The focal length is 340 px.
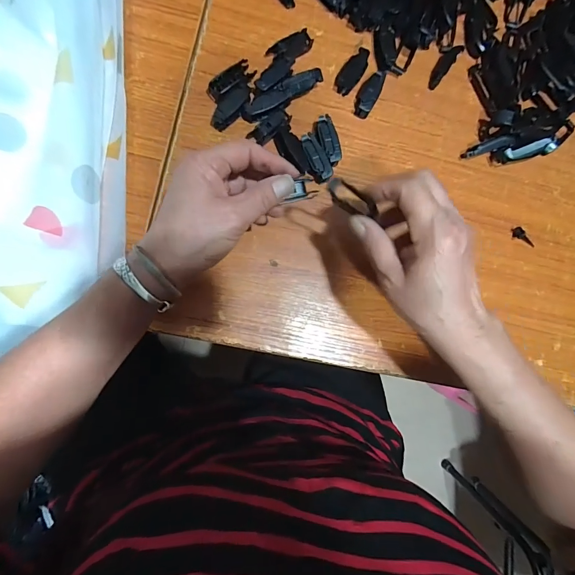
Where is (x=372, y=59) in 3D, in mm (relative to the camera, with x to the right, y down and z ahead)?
(92, -247, 373)

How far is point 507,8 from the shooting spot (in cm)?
40.4

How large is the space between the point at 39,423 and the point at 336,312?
254 millimetres

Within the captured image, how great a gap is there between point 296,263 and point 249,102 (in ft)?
0.538

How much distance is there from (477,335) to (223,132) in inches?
11.57

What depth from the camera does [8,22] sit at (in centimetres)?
28.7

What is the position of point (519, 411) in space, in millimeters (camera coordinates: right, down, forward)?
(170, 90, 251)

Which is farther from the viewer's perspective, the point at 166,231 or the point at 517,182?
the point at 517,182

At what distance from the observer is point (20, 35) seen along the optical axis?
29.5 centimetres

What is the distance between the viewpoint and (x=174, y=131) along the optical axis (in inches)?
13.33

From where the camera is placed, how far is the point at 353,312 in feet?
1.140

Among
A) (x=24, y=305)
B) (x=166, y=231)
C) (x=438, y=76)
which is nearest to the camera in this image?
(x=166, y=231)

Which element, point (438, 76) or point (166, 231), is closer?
point (166, 231)

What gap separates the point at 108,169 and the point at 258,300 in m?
0.188

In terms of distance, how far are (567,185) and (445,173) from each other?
0.151m

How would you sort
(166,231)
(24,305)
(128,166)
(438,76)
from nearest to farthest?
(166,231), (24,305), (128,166), (438,76)

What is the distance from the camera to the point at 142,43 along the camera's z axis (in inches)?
13.46

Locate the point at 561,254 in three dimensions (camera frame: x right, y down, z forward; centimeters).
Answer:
(30.6, -3.7, 38.4)

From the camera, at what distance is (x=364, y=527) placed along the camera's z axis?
214 millimetres

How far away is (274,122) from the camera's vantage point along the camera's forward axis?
1.113ft

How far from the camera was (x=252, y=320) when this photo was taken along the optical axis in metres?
0.330

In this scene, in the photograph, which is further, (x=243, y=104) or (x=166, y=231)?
(x=243, y=104)

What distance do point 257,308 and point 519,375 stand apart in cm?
21.9
